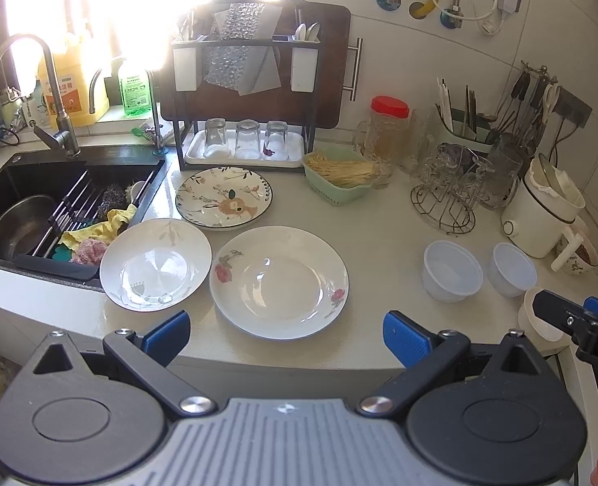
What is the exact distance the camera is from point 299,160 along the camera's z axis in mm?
664

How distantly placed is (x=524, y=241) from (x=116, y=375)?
75.4cm

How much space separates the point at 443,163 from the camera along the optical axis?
571mm

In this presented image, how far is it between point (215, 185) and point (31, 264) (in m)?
0.412

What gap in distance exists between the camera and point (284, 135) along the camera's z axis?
0.647 metres

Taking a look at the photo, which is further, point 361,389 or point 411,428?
point 361,389

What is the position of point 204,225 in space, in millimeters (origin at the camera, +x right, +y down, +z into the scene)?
(-161, -31, 511)

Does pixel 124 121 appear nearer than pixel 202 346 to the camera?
No

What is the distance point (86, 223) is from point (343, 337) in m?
0.627

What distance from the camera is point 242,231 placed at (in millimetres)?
530

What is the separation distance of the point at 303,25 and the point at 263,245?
1.302 ft

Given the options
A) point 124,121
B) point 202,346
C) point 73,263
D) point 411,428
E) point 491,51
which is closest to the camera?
point 411,428

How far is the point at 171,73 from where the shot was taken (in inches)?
18.66

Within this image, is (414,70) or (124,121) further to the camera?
(124,121)

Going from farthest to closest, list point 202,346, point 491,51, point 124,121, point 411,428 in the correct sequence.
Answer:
1. point 124,121
2. point 491,51
3. point 202,346
4. point 411,428

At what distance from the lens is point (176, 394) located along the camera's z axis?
0.061 meters

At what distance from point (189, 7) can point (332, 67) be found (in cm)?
32.5

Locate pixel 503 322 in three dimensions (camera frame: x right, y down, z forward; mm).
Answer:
(369, 142, 450)

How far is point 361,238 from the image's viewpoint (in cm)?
55.2

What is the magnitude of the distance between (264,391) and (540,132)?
876 mm

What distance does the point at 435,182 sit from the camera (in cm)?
61.2

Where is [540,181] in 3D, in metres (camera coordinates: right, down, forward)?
(0.516, -0.129, 0.497)

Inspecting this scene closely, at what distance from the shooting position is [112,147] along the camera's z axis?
0.697 meters
